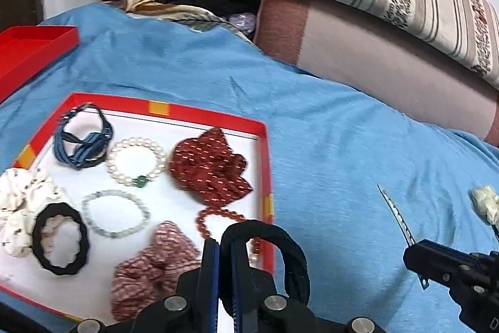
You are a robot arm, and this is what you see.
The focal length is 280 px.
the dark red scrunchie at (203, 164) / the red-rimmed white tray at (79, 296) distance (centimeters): 16
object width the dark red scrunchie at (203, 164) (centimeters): 8
